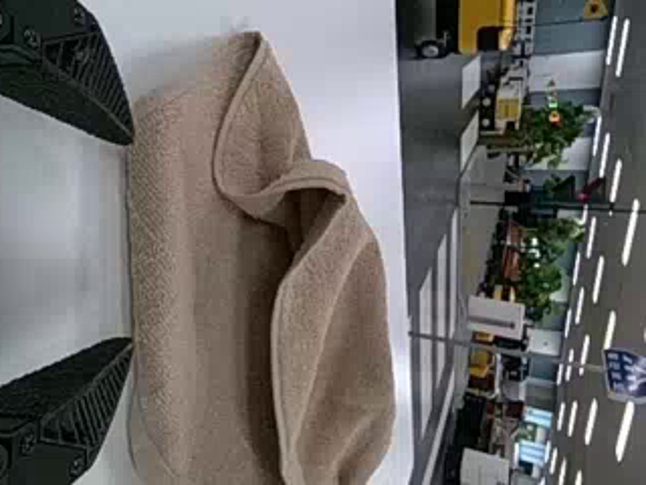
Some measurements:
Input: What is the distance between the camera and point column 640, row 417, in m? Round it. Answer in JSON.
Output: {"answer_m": 6.1}
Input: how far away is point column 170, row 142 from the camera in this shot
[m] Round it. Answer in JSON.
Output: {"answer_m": 0.2}
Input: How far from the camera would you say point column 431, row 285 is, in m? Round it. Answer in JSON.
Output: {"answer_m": 5.3}
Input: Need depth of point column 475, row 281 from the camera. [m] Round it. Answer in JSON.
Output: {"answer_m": 9.2}
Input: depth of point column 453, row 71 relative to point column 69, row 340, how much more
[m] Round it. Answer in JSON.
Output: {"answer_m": 5.4}
